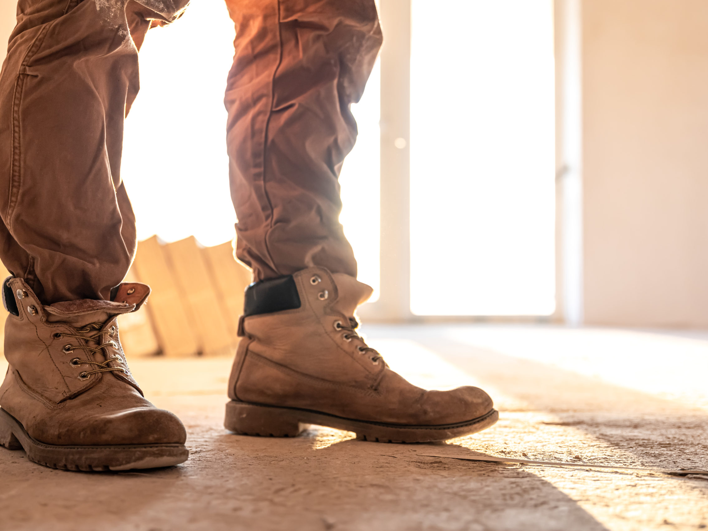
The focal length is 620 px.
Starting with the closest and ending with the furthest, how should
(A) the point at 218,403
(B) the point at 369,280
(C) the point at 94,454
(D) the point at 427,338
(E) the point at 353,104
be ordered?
(C) the point at 94,454
(E) the point at 353,104
(A) the point at 218,403
(D) the point at 427,338
(B) the point at 369,280

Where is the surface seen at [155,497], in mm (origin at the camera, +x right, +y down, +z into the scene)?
(-158, 185, 492)

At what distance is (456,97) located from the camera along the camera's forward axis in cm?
431

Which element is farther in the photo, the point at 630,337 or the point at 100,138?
the point at 630,337

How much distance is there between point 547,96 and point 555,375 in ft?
10.9

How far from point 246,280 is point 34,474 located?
5.50 ft

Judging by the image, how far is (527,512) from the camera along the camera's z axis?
474 mm

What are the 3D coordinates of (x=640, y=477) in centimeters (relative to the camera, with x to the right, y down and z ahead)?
(27, 20, 59)

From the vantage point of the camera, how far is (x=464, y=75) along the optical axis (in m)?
4.32

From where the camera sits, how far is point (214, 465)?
618 millimetres

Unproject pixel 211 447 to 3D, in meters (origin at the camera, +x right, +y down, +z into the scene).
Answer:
(-0.16, 0.21, 0.72)

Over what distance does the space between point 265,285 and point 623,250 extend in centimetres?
376

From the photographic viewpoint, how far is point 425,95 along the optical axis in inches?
168

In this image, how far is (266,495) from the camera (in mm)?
508

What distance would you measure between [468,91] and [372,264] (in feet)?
4.59

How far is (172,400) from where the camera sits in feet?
3.85

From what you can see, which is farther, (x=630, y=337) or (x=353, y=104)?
(x=630, y=337)

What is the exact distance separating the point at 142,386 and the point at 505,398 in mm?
781

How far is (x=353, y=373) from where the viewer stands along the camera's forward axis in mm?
795

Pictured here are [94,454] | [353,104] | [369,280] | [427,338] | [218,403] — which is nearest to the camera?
[94,454]

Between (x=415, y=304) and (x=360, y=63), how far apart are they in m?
3.35

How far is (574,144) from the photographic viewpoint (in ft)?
13.9
